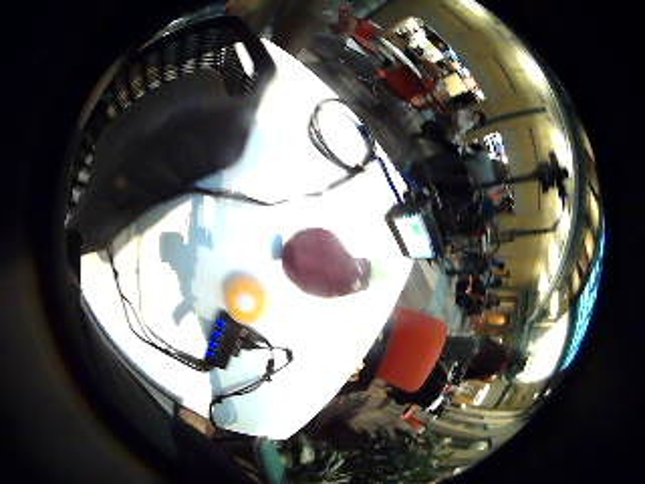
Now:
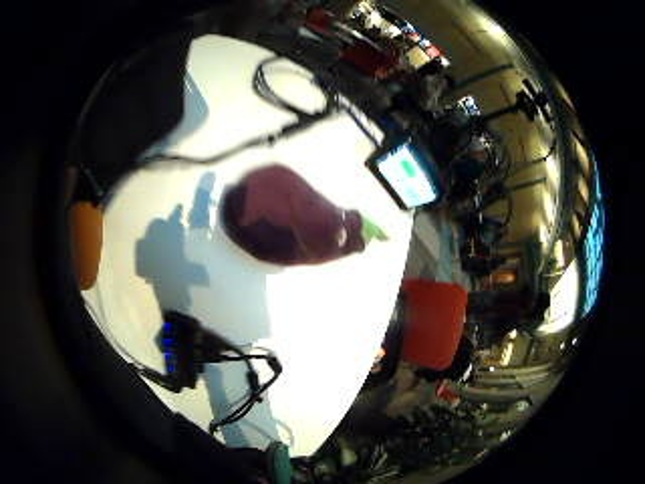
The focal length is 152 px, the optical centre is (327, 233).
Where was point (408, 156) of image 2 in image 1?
[418, 222]
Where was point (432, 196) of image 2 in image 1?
[430, 254]
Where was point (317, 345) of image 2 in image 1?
[317, 348]
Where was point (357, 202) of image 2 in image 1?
[369, 252]
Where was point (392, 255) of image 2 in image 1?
[388, 291]
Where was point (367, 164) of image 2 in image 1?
[387, 218]
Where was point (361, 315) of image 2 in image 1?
[354, 332]
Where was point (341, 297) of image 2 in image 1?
[343, 317]
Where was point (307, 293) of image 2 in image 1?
[321, 310]
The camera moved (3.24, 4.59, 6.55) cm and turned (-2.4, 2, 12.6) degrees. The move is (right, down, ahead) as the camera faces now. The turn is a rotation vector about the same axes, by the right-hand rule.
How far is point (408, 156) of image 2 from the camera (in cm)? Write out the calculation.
In image 1: (418, 222)
Lens distortion: too large to triangulate
Depth by eye ≈ 19.3 cm
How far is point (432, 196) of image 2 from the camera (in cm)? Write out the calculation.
In image 1: (430, 254)
Lens distortion: too large to triangulate
Depth by eye ≈ 22.3 cm
